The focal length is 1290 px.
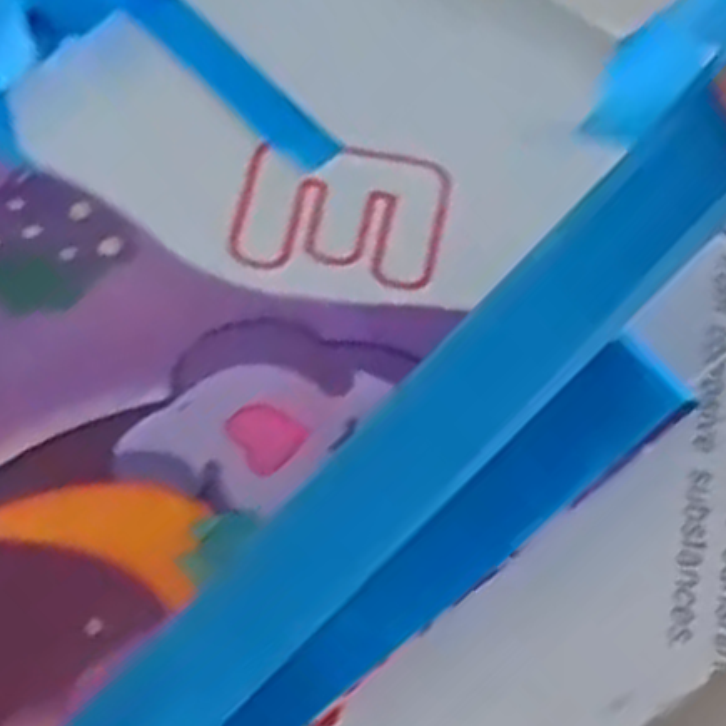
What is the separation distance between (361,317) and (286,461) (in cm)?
7.3

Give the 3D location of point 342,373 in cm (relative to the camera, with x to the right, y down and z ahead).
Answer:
(-0.8, 0.5, 56.2)

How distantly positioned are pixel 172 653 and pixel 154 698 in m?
0.019

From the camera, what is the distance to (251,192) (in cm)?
61.2

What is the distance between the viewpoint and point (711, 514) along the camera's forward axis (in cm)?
52.1

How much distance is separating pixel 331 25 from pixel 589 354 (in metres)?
0.249

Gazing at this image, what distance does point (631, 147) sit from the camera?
0.517 meters

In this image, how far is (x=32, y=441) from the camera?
1.831ft

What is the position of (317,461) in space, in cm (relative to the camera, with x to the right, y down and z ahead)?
(-1.8, 4.2, 54.3)

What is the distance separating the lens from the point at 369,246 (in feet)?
1.949

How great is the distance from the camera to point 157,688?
0.512 m

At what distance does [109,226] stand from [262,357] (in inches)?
3.82

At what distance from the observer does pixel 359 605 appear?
54.4 centimetres

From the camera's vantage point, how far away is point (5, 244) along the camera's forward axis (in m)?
0.605

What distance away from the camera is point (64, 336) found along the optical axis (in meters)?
0.579

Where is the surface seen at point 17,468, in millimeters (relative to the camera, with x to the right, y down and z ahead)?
(-141, 45, 553)

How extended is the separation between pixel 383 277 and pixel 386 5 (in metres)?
0.167
